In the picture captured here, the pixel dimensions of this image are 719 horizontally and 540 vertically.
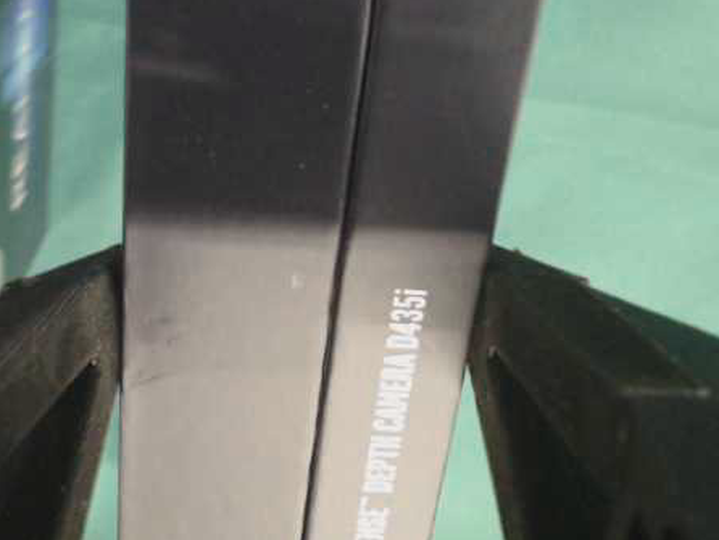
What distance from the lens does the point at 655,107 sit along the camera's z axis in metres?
0.34

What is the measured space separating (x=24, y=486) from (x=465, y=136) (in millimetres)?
67

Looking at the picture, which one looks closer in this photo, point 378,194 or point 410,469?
point 378,194

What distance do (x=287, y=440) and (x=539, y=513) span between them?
43 millimetres

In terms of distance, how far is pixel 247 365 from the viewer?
145 mm

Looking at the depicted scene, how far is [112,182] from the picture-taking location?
0.34 metres

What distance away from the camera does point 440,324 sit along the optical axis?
0.14 metres

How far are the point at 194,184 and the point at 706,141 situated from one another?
0.26 m

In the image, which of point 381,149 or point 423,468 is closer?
point 381,149

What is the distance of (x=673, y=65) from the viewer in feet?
1.10

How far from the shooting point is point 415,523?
16.1cm

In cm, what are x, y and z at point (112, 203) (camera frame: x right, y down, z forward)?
(-8.2, -2.2, 34.5)

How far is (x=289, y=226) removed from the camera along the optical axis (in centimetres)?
13.3

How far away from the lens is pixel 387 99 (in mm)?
123

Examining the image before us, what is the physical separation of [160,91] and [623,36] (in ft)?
0.79

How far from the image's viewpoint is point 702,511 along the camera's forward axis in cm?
8.1

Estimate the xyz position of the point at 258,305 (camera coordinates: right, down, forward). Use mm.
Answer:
(-13, 5, 140)

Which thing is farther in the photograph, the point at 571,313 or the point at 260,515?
the point at 260,515

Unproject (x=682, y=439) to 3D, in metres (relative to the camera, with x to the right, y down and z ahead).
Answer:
(0.026, 0.014, 0.086)

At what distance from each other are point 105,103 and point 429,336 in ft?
0.72

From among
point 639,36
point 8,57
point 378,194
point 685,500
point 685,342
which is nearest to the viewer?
point 685,500

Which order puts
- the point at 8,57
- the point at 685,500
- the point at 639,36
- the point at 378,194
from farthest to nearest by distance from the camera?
the point at 639,36 → the point at 8,57 → the point at 378,194 → the point at 685,500
